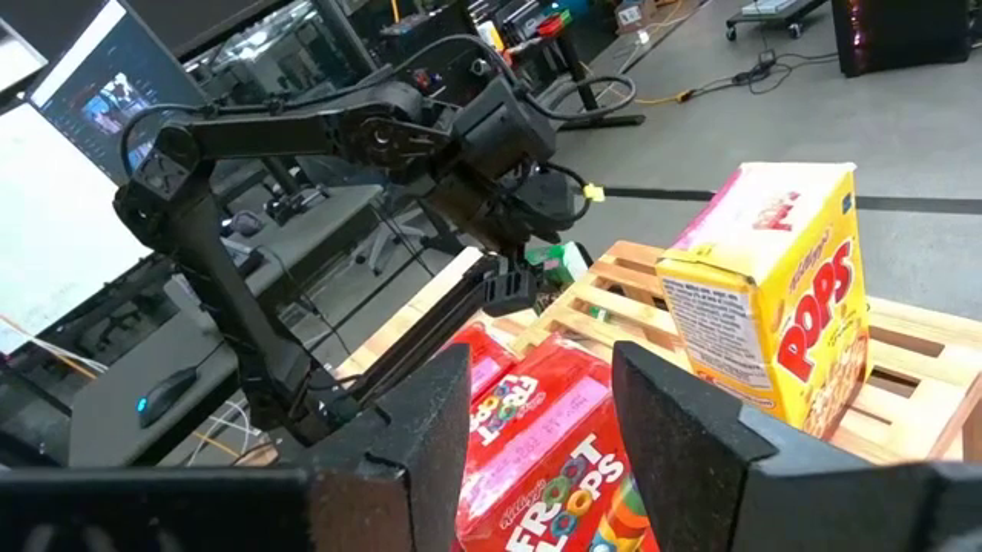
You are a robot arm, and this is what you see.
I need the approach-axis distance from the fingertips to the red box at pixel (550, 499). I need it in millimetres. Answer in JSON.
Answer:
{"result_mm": 27}
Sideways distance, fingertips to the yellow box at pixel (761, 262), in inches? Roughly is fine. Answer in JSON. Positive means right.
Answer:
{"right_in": 3}
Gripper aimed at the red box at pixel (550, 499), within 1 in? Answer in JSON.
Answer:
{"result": false}
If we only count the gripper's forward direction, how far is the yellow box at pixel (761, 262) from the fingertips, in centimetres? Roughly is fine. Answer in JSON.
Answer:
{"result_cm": 6}
